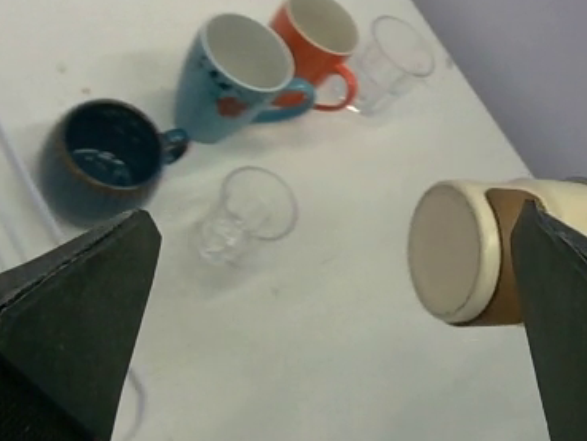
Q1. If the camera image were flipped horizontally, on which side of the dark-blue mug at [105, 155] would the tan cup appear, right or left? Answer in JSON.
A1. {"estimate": "left"}

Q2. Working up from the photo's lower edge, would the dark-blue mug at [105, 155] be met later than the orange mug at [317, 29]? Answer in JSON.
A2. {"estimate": "no"}

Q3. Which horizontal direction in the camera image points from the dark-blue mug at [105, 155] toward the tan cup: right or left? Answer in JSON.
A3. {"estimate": "right"}

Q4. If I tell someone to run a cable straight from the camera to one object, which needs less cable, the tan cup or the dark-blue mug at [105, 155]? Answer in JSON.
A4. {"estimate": "the tan cup"}

